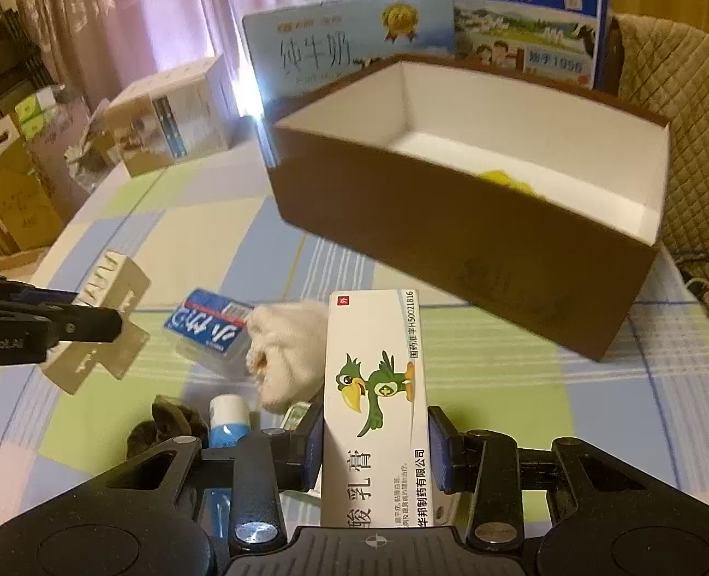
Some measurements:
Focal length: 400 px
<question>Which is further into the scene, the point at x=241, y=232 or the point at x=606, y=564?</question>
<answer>the point at x=241, y=232</answer>
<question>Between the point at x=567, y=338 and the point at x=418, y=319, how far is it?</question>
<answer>~18.1 cm</answer>
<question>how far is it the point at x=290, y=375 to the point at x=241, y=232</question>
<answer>~23.7 cm</answer>
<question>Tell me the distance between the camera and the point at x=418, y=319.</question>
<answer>~15.1 cm</answer>
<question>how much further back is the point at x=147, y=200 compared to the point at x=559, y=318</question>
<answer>~26.5 cm</answer>
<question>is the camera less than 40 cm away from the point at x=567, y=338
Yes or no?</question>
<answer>yes</answer>
